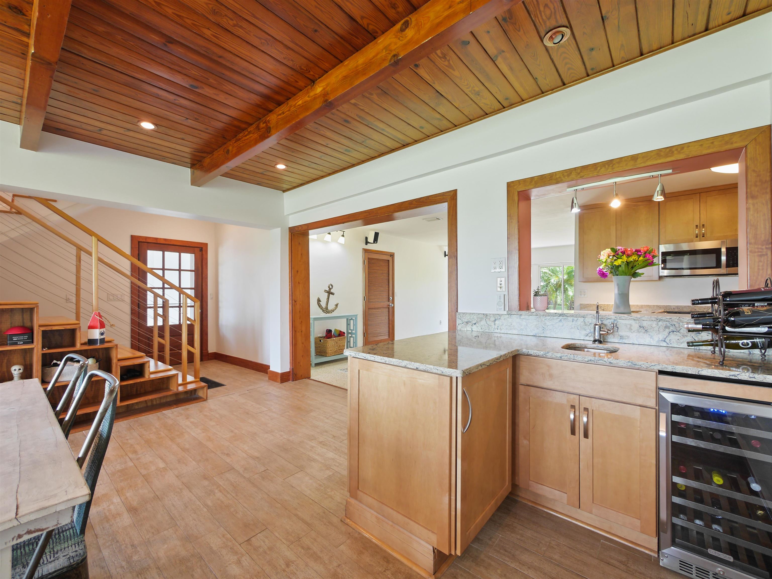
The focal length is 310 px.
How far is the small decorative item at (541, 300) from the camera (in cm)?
236.1
